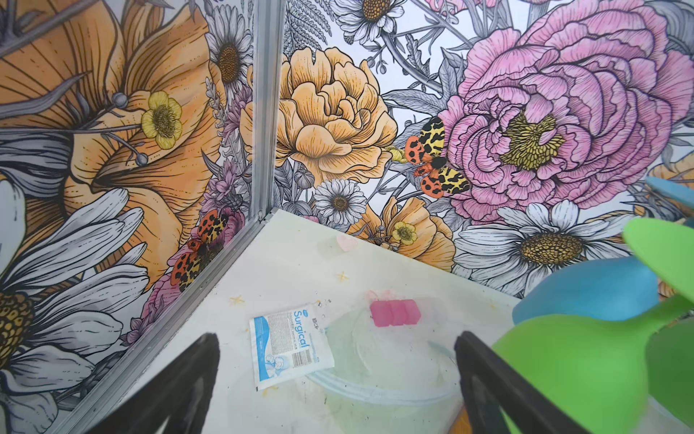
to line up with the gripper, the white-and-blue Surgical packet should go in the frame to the right.
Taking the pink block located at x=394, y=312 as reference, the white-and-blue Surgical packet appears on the left side in the photo.
